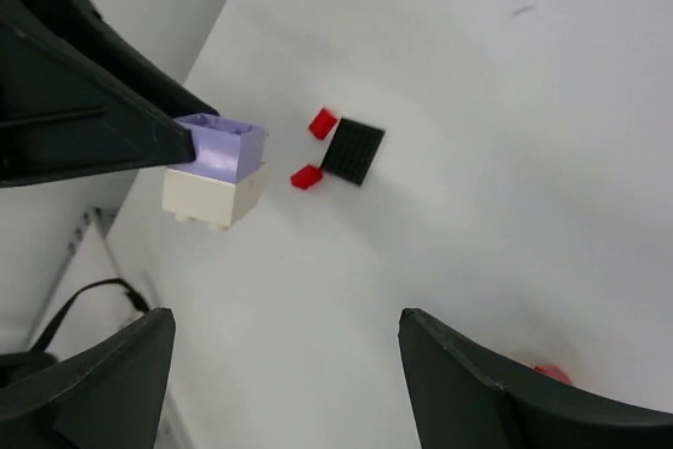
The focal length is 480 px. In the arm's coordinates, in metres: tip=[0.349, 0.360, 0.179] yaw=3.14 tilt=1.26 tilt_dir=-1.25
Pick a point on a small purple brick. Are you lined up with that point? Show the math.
Small purple brick: pixel (229, 145)
Spot straight below the gripper: (518, 346)
Gap right in the picture ~ -0.028 m
Gap up in the picture ~ 0.070 m
Picture right, in the arm's axes = (cos(yaw), sin(yaw)) = (cos(3.14), sin(3.14)) = (-1.000, 0.002)
Picture up, in the arm's axes = (-sin(yaw), cos(yaw)) = (-0.002, -1.000)
Move = gap right * picture right + gap up * picture up = -0.028 * (-1.000, 0.002) + 0.070 * (-0.002, -1.000) = (0.028, -0.070) m
Target = tip + move = (0.349, 0.360) + (0.028, -0.070) = (0.377, 0.290) m
Distance to move = sqrt(0.028**2 + (-0.070)**2) = 0.075 m
Lined up (within 0.02 m)? 0.075 >= 0.02, so no
